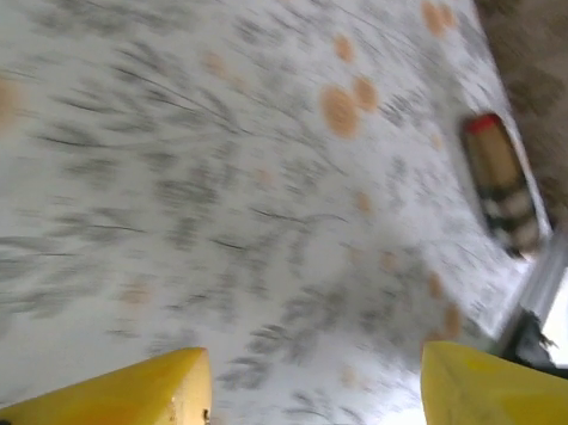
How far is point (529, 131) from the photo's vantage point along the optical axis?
2.038 ft

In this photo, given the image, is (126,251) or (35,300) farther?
(126,251)

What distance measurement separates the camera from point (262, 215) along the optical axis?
0.264m

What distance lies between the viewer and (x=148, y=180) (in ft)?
0.724

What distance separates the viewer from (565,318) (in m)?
0.583

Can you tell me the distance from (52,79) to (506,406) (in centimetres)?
20.2

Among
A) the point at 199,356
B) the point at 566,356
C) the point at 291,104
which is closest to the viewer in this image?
the point at 199,356

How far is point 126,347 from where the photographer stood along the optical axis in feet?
0.659

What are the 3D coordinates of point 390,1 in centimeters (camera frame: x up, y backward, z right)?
(19.1, -41.0, 9.6)

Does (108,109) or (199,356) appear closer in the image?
(199,356)

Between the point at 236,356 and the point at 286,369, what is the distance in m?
0.035

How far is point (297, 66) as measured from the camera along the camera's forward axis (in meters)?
0.307

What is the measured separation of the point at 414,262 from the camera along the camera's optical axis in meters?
0.362

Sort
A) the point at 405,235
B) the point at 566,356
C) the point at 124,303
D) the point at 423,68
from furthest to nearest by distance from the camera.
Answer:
the point at 566,356, the point at 423,68, the point at 405,235, the point at 124,303

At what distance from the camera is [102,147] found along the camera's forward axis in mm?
208

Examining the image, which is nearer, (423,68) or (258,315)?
(258,315)

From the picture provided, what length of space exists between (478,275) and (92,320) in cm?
35.9

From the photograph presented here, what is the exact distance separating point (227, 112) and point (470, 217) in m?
0.287

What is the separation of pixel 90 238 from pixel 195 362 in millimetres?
131

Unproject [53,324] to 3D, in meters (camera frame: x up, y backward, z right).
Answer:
(-0.043, -0.184, -0.088)

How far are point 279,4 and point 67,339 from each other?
237 millimetres

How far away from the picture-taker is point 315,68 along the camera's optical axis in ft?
1.047

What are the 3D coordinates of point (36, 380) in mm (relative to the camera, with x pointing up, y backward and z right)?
(-62, -177, -91)
